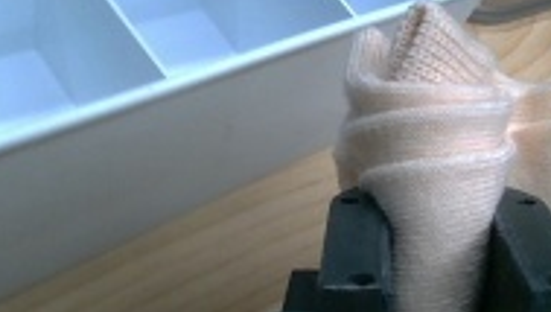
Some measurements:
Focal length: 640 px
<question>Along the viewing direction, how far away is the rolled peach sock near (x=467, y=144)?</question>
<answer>In camera coordinates, the rolled peach sock near (x=467, y=144) has a depth of 8.8 cm.</answer>
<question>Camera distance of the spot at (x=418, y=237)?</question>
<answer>From the viewpoint of this photo, the spot at (x=418, y=237) is 8.8 cm away.</answer>
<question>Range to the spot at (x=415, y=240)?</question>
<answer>Along the camera's viewing axis, the spot at (x=415, y=240) is 8.9 cm out.</answer>
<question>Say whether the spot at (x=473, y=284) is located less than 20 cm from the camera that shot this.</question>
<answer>Yep.</answer>
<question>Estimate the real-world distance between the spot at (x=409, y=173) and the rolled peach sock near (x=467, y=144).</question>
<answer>A string stretched from the spot at (x=409, y=173) to the rolled peach sock near (x=467, y=144) would measure 1.0 cm.</answer>
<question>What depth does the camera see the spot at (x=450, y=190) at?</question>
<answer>From the viewpoint of this photo, the spot at (x=450, y=190) is 8.6 cm away.</answer>
